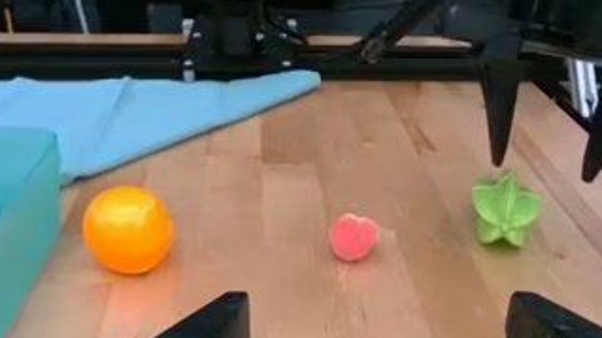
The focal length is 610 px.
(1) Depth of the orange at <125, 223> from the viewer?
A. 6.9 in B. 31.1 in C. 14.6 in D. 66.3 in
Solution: C
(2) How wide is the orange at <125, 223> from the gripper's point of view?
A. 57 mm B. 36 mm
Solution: A
